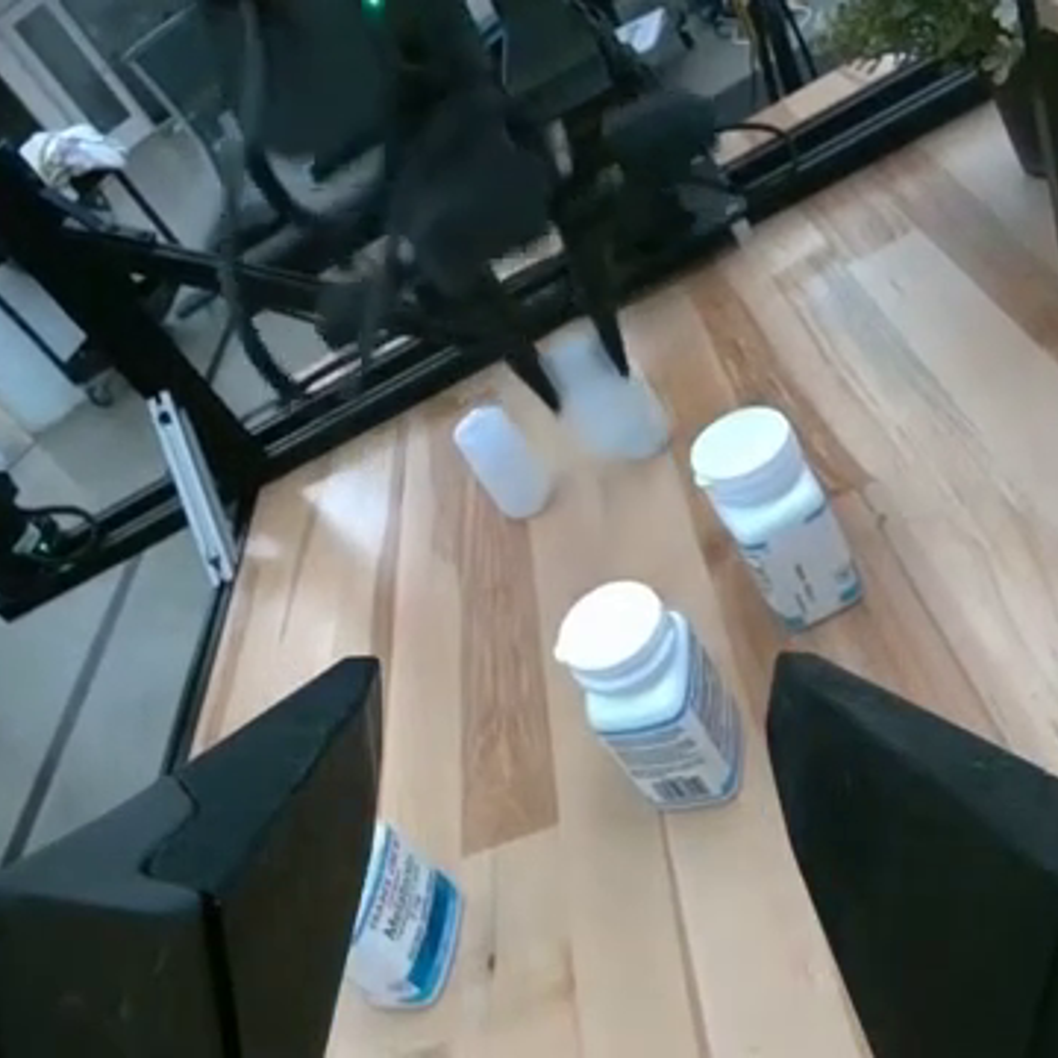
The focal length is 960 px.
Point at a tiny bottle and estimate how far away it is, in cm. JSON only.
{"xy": [756, 480], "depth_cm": 35.6}
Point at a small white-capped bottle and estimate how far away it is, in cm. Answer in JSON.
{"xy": [659, 703], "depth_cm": 32.9}
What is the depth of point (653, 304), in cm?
66.4
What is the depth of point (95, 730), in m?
2.492
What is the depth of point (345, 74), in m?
0.309
